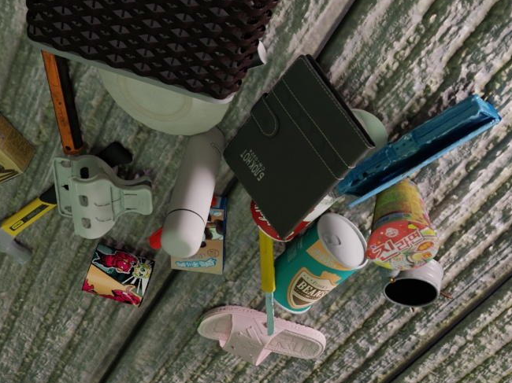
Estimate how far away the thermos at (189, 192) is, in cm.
96.5
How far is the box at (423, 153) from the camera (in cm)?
99.0
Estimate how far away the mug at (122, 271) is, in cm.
121.7
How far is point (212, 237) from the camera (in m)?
1.14
